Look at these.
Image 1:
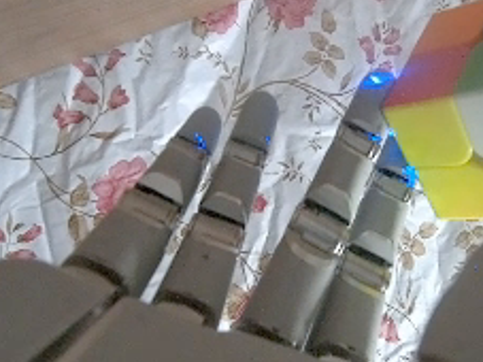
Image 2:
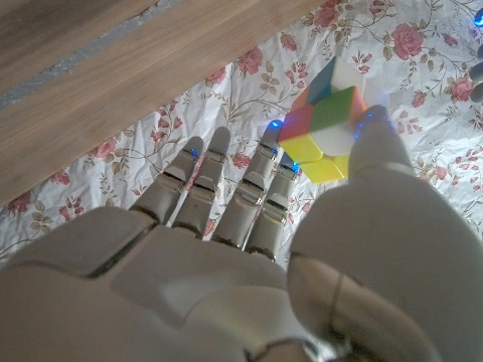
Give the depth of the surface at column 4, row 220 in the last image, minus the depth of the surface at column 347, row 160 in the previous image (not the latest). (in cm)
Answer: 34.0 cm
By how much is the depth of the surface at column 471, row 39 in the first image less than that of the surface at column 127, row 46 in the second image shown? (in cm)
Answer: 14.0 cm
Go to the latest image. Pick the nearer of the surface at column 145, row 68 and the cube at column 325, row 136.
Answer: The cube at column 325, row 136
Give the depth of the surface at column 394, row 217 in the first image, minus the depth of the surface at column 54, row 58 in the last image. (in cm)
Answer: -8.4 cm
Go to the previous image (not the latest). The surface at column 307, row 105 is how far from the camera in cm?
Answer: Roughly 53.3 cm
